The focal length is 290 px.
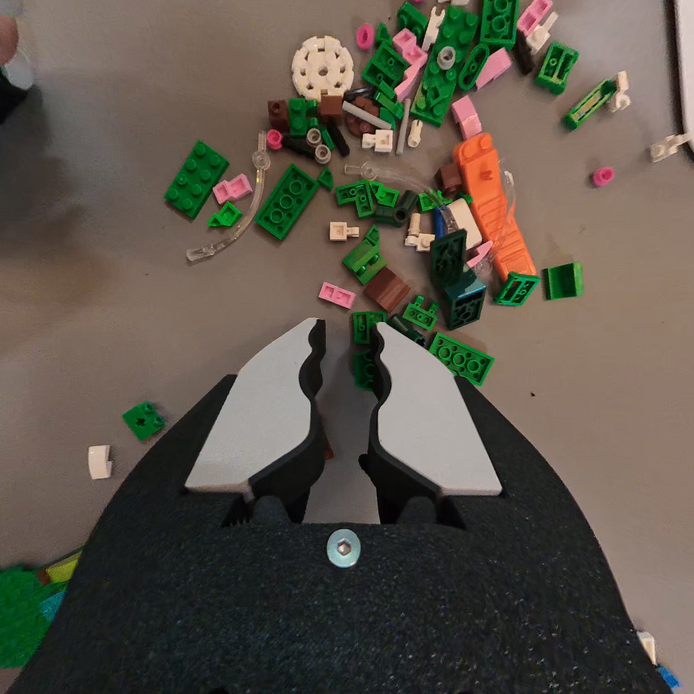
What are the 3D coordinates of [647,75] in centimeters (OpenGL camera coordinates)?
(14.2, 12.8, -13.7)

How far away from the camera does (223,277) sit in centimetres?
14.6

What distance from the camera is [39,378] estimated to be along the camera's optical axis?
0.15 metres

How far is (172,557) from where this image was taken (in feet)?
0.16

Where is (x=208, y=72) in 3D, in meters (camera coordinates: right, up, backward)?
(-0.065, 0.129, -0.137)

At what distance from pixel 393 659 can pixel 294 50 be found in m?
0.21

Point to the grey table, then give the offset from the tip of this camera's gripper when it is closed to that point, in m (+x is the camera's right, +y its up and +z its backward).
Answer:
[112, 319], offset (-0.119, 0.004, -0.004)

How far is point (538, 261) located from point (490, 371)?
0.196 feet

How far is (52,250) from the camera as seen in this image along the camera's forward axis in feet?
0.47

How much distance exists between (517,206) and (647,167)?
2.54 inches

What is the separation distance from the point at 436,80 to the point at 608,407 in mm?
183

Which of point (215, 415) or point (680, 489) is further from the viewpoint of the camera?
point (680, 489)

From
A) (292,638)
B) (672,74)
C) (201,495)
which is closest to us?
(292,638)

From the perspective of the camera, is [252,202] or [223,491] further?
[252,202]

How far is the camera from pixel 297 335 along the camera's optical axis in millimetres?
112

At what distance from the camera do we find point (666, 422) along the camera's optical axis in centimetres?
15.3

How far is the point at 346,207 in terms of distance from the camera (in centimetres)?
14.3

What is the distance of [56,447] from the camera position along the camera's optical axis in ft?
0.50
